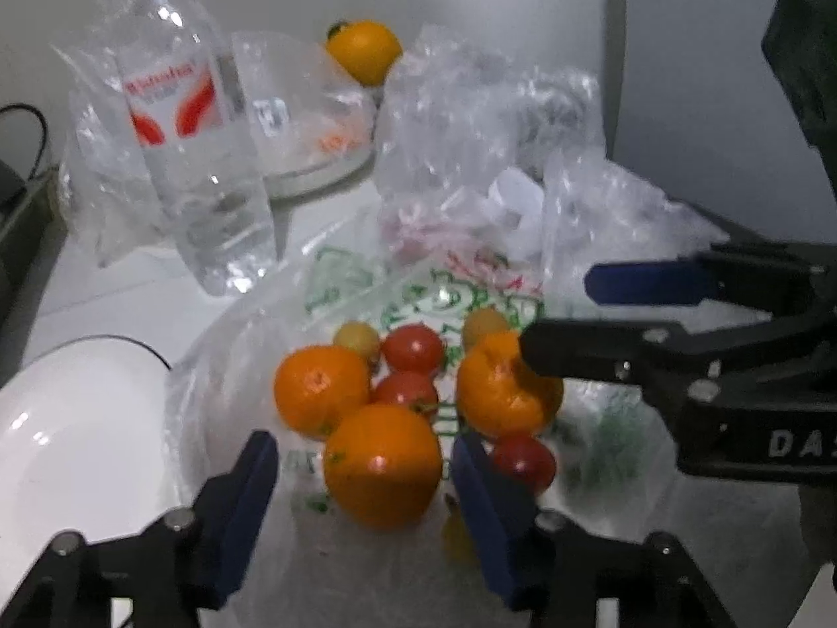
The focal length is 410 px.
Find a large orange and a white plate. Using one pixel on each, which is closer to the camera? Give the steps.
Large orange: at (384, 452), depth ≈ 12.6 cm
White plate: at (65, 449), depth ≈ 17.3 cm
Comparison: 12.6 < 17.3
Closer to the camera: large orange
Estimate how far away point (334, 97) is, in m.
0.304
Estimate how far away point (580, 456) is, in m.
0.154
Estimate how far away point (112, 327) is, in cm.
25.1
